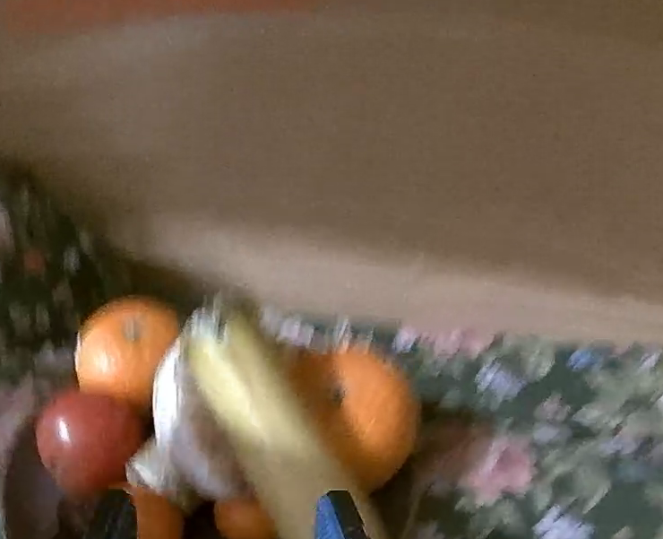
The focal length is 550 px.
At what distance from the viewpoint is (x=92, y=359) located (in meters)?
0.249

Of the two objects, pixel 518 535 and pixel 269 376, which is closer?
pixel 269 376

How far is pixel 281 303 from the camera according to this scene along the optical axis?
1.245 feet

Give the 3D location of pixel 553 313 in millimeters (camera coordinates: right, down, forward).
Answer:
(153, 24, 357)

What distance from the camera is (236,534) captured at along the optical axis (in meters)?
0.199

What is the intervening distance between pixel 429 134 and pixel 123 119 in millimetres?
195

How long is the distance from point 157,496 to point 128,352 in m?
0.081

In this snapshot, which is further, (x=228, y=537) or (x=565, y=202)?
(x=565, y=202)

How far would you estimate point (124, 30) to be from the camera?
0.312 m

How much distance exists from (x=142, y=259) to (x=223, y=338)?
0.222m

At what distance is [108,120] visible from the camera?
342 millimetres

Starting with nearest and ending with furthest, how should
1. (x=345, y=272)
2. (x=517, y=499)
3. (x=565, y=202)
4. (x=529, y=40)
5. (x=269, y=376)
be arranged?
(x=269, y=376) < (x=517, y=499) < (x=529, y=40) < (x=565, y=202) < (x=345, y=272)

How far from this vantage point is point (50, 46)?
31.9 centimetres

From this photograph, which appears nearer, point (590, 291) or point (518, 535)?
point (518, 535)

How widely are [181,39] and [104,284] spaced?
0.166 meters

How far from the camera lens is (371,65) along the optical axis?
30.8cm

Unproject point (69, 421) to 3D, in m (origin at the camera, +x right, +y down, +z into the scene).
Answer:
(-0.110, 0.062, 0.209)

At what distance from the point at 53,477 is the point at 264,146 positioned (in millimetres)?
228

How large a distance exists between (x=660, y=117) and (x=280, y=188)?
0.248 metres

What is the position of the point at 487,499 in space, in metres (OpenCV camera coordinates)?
(0.079, 0.106, 0.244)

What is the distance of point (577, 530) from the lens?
0.228 m

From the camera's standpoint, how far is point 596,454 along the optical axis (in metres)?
0.274

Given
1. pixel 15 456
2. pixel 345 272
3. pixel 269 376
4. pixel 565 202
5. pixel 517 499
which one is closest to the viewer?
pixel 269 376
